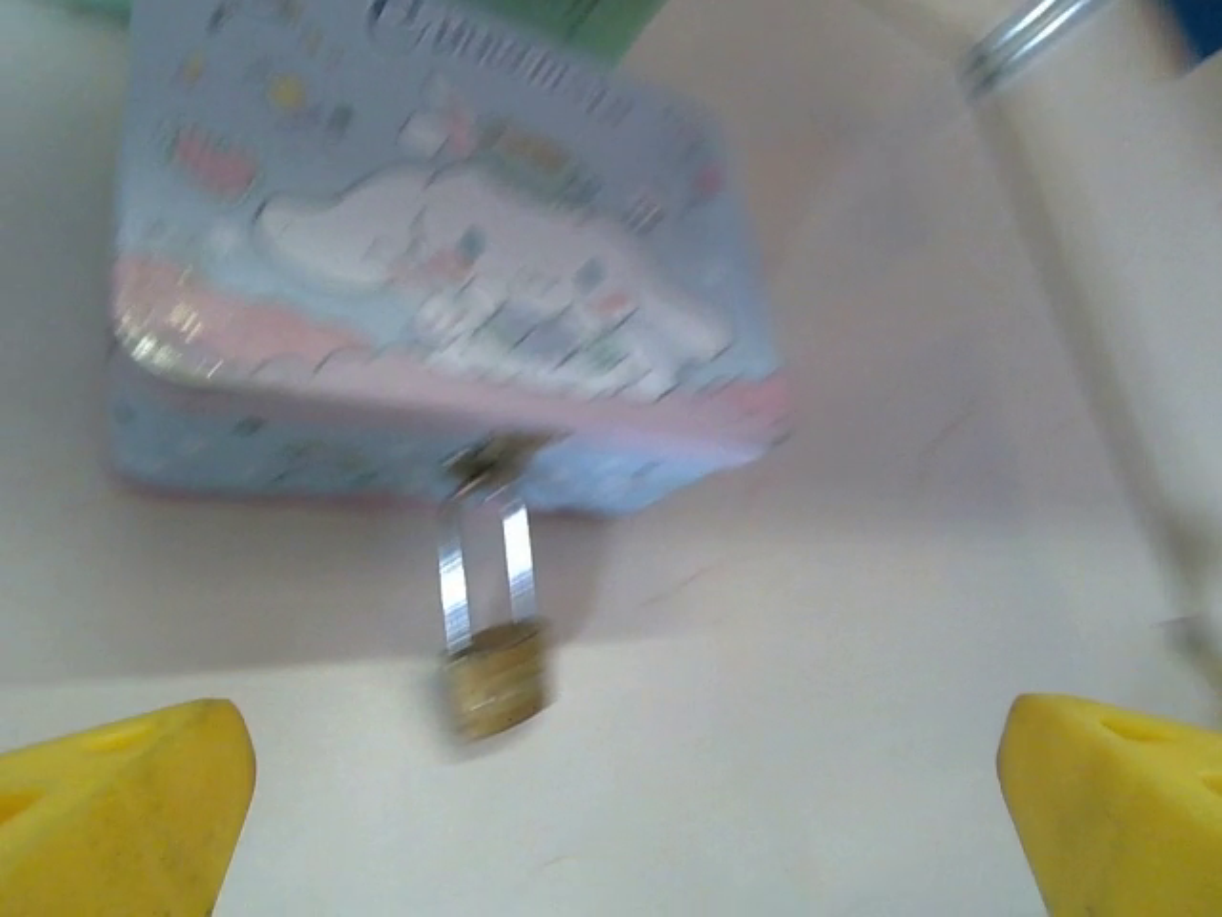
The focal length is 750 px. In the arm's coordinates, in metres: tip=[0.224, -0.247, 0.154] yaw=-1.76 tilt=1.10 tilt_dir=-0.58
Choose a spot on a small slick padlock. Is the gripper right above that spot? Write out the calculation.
Small slick padlock: pixel (493, 663)
Going straight down, the gripper lands at: (312, 798)
Error right in the image ~ 0.036 m
Error up in the image ~ 0.034 m
Image right, in the arm's axes = (cos(yaw), sin(yaw)) = (cos(-1.76), sin(-1.76)) = (-0.188, -0.982)
Image up, in the arm's axes = (-sin(yaw), cos(yaw)) = (0.982, -0.188)
Move = error right * image right + error up * image up = 0.036 * (-0.188, -0.982) + 0.034 * (0.982, -0.188) = (0.027, -0.042) m
Goal = tip + move = (0.224, -0.247) + (0.027, -0.042) = (0.251, -0.289) m
Length of the move = sqrt(0.027**2 + (-0.042)**2) = 0.050 m
Lined up (within 0.02 m)? 0.050 >= 0.02, so no
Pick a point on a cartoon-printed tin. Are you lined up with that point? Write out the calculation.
Cartoon-printed tin: pixel (417, 237)
Going straight down, the gripper lands at: (312, 798)
Error right in the image ~ -0.021 m (as if seen from straight overhead; perspective puts the point's pixel right of the landing spot)
Error up in the image ~ 0.113 m
Image right, in the arm's axes = (cos(yaw), sin(yaw)) = (cos(-1.76), sin(-1.76)) = (-0.188, -0.982)
Image up, in the arm's axes = (-sin(yaw), cos(yaw)) = (0.982, -0.188)
Move = error right * image right + error up * image up = -0.021 * (-0.188, -0.982) + 0.113 * (0.982, -0.188) = (0.115, -0.001) m
Goal = tip + move = (0.224, -0.247) + (0.115, -0.001) = (0.339, -0.248) m
Length of the move = sqrt(0.115**2 + (-0.001)**2) = 0.115 m
Lined up (within 0.02 m)? 0.115 >= 0.02, so no
